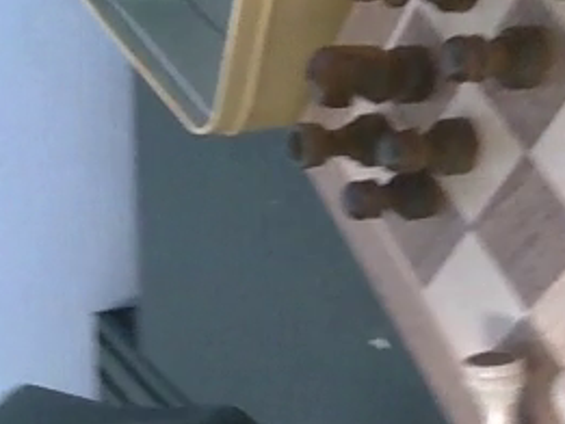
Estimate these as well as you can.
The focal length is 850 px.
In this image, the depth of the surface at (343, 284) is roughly 0.344 metres.
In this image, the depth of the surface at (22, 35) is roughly 0.549 metres.
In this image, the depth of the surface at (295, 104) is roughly 0.306 metres.
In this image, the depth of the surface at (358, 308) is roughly 0.336 metres.
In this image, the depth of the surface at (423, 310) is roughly 0.260 metres.
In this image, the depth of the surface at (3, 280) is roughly 0.585 metres.
